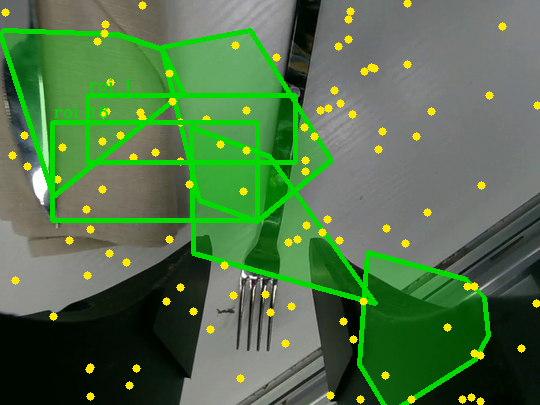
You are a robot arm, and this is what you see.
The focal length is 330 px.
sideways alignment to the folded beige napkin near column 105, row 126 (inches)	left: 3
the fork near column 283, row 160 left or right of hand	right
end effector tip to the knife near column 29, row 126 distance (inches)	5
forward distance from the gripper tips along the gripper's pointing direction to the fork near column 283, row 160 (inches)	2
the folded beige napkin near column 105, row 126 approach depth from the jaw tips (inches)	2
